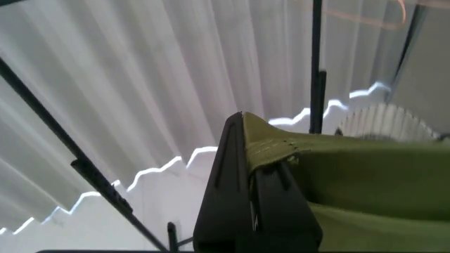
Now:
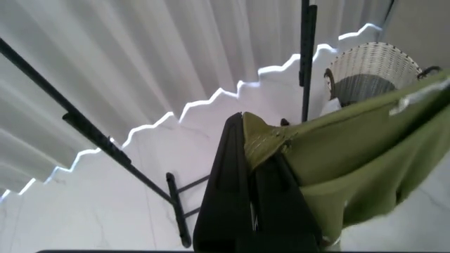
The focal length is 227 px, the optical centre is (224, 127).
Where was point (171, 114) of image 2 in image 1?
[179, 158]
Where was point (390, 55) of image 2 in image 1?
[401, 118]
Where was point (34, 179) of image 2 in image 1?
[32, 218]
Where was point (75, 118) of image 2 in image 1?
[83, 165]
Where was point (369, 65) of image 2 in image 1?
[380, 127]
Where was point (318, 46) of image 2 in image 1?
[329, 102]
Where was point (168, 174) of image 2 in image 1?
[170, 224]
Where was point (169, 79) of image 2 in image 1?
[180, 126]
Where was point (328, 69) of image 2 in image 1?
[338, 130]
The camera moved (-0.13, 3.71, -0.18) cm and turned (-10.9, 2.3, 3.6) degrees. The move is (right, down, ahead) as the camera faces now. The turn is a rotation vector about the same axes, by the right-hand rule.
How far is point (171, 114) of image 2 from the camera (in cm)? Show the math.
Same point in image 1: (179, 158)
Lens distortion: small
With the camera's turn undone = (179, 158) rotated by (10.9, -2.3, -3.6) degrees = (171, 118)
Disparity in y = 118 − 114 = 4 px, too small to triangulate
Depth ≈ 152.0 cm
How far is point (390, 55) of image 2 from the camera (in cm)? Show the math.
Same point in image 1: (401, 118)
Lens distortion: small
With the camera's turn undone = (401, 118) rotated by (10.9, -2.3, -3.6) degrees = (390, 64)
Disparity in y = 64 − 55 = 9 px, too small to triangulate
Depth ≈ 89.7 cm
